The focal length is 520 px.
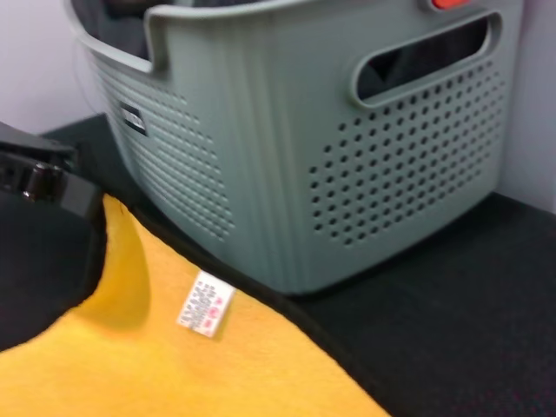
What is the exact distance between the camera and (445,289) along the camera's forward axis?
0.371m

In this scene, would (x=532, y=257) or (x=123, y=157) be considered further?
(x=123, y=157)

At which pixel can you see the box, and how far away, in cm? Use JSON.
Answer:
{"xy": [287, 174], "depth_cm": 31.6}

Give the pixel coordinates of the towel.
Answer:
(218,374)

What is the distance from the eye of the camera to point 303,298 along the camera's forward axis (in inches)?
15.06

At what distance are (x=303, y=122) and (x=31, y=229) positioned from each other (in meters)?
0.350

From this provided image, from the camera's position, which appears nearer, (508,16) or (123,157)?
(508,16)

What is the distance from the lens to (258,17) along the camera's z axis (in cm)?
25.5

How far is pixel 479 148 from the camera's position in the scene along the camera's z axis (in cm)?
40.5

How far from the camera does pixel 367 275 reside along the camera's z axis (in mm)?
393

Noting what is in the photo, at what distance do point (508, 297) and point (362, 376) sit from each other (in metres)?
0.119

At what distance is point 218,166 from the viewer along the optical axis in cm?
33.7

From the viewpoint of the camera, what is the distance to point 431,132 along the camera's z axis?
359 mm

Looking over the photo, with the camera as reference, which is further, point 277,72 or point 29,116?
point 29,116

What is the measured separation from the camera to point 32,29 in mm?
683

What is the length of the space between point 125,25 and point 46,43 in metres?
0.386

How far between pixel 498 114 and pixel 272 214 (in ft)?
0.652

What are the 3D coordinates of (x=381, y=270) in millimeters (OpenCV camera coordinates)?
(74, 46, 397)

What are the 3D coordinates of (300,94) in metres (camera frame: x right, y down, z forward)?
(0.009, -0.063, 0.288)
